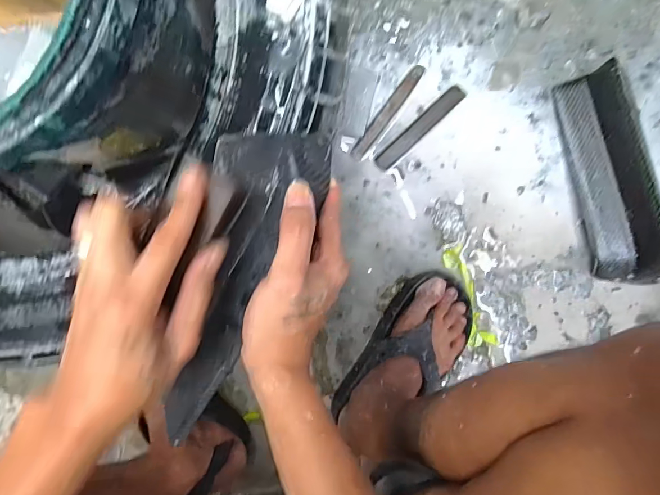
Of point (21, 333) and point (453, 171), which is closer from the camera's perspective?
point (21, 333)

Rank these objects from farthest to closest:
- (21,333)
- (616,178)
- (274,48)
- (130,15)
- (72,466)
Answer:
(616,178) → (21,333) → (274,48) → (130,15) → (72,466)

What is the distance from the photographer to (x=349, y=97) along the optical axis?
1.752ft

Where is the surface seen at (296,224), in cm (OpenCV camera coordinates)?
(-2.1, -1.5, 26.0)

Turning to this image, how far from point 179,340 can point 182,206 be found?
0.084m

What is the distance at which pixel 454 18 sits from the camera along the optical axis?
0.527m

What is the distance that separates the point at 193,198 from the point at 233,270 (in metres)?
0.085

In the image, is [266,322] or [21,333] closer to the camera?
[266,322]

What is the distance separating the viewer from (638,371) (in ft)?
0.602

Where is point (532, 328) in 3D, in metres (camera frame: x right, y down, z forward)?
(0.281, 0.112, 0.571)

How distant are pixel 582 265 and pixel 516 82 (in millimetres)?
260

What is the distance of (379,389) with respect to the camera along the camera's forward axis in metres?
0.485

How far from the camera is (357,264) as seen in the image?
57.0 cm

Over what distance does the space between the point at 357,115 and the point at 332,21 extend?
222 millimetres

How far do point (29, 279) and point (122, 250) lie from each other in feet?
0.594

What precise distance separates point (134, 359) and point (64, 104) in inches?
6.47

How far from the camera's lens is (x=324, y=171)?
326 millimetres

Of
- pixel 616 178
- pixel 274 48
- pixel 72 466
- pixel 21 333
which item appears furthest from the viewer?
pixel 616 178

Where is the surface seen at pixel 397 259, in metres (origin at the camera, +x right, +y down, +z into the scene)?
(0.092, 0.017, 0.566)

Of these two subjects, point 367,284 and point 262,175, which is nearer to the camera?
point 262,175

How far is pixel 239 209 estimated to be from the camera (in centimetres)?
27.5

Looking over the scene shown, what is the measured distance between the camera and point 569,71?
0.536 meters

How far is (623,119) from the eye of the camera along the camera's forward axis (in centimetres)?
49.1
